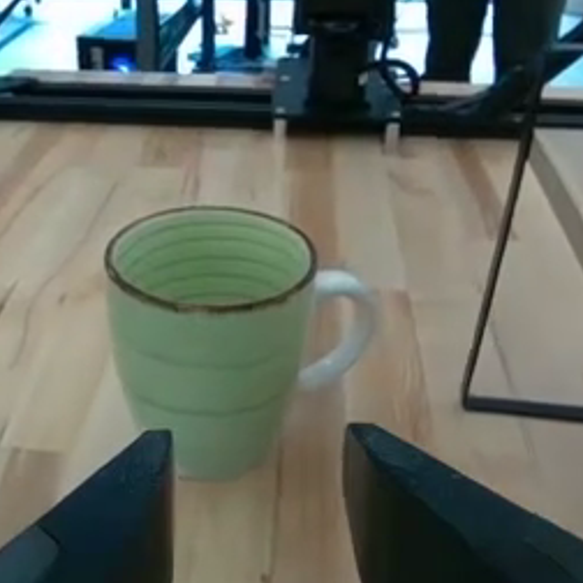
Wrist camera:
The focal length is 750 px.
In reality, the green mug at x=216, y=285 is 0.10 m wide.
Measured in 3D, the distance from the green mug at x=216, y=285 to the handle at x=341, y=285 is 0.06 m.
